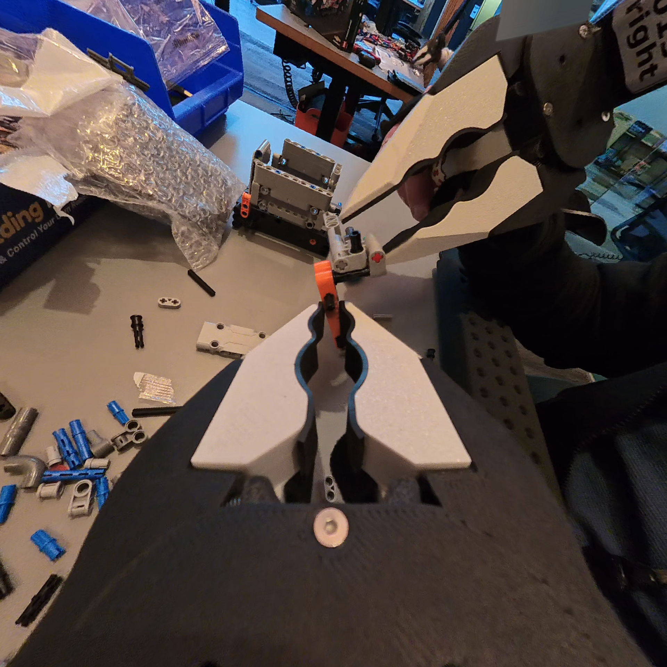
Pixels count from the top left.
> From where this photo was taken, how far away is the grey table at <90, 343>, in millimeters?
185
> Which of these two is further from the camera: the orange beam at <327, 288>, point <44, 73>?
point <44, 73>
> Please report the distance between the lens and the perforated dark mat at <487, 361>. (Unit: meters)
0.280
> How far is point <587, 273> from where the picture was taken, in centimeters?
32.1
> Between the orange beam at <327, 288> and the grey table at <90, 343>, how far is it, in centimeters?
16.9
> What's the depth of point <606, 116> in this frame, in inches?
5.9
